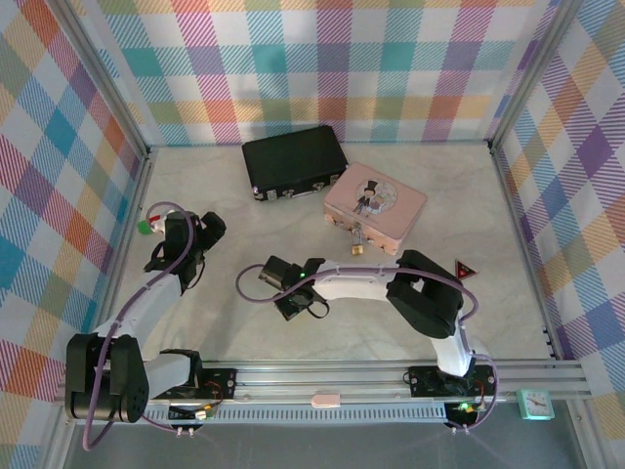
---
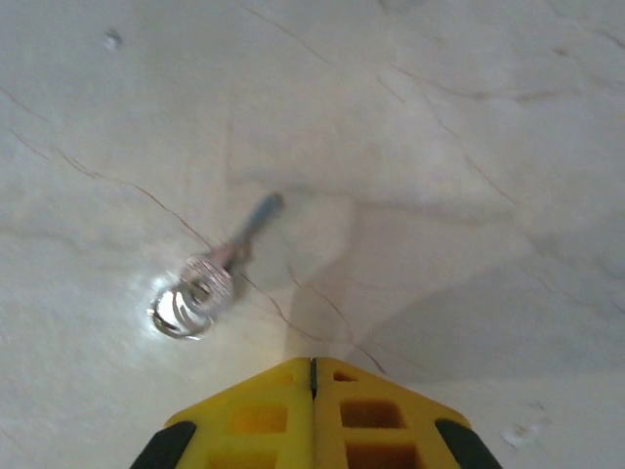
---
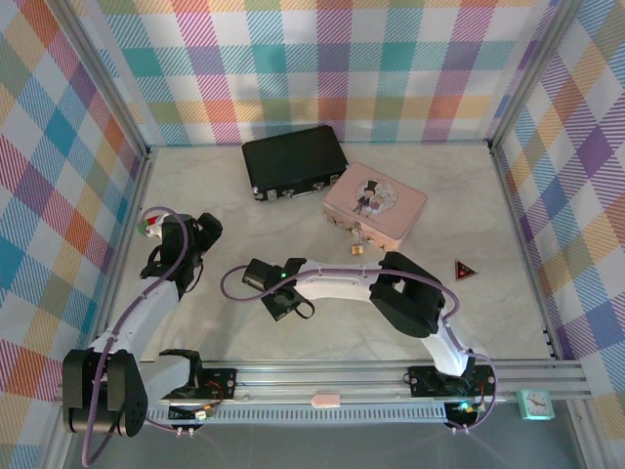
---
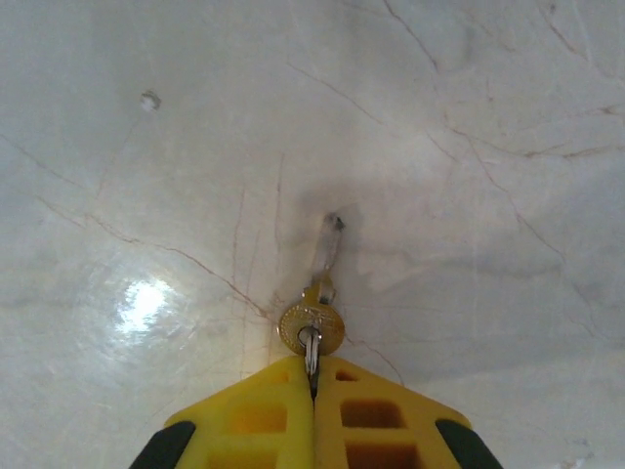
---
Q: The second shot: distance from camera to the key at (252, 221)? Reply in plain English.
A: The camera is 3.6 inches from the key at (252, 221).
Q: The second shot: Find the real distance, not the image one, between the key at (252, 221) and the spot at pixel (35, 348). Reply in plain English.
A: roughly 2.7 inches
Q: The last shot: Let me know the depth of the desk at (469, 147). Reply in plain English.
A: Depth: 3.4 inches.
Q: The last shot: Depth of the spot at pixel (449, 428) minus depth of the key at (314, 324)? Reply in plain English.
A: That's about -1.1 inches.
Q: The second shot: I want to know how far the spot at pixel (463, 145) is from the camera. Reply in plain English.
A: Maybe 3.4 inches.
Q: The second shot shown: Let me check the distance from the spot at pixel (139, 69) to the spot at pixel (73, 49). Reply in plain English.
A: Around 0.7 inches.
